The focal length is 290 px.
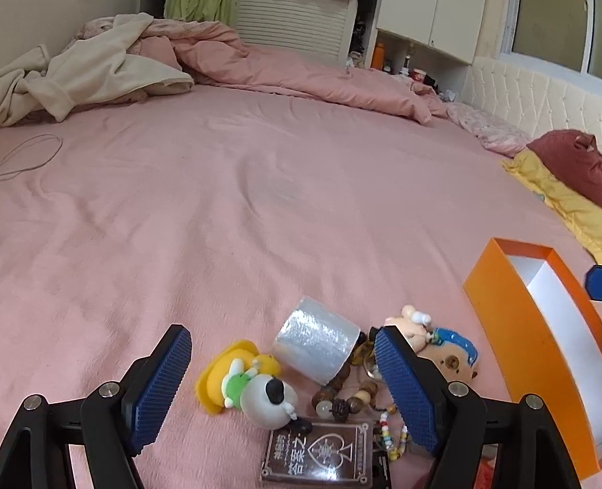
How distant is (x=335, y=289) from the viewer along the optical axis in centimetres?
24.1

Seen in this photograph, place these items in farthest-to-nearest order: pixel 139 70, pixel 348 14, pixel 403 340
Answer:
pixel 348 14, pixel 139 70, pixel 403 340

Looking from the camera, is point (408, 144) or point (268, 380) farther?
point (408, 144)

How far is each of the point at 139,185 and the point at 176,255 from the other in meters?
0.145

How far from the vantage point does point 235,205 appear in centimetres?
31.0

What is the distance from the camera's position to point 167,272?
8.44 inches

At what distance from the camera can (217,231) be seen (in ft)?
0.882

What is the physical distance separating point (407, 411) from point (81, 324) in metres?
0.201

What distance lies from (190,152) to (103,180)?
14.2 cm

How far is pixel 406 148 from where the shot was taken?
62.8 centimetres

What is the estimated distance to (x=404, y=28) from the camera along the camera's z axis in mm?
1219

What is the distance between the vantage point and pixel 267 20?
1194 mm

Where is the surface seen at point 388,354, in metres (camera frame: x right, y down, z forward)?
(0.033, 0.040, 0.100)

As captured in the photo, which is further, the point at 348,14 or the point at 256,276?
the point at 348,14

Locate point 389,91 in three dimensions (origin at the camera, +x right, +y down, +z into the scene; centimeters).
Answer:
(32.7, -55.4, 92.3)

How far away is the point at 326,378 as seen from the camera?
156 millimetres

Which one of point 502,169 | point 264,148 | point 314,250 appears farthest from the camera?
point 502,169

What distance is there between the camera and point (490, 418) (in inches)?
2.27

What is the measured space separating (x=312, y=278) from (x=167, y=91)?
761 millimetres

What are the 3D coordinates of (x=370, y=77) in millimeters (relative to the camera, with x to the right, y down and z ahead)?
(282, -651, 990)

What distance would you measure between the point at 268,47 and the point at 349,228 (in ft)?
3.648

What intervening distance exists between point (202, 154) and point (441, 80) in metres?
1.947

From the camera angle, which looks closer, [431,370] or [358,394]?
[431,370]
